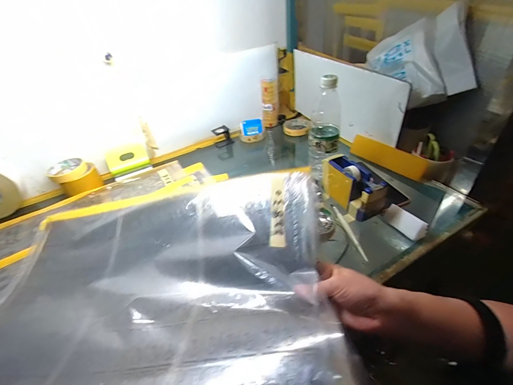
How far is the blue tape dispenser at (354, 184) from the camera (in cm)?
52.1
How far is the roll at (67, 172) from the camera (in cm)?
65.8
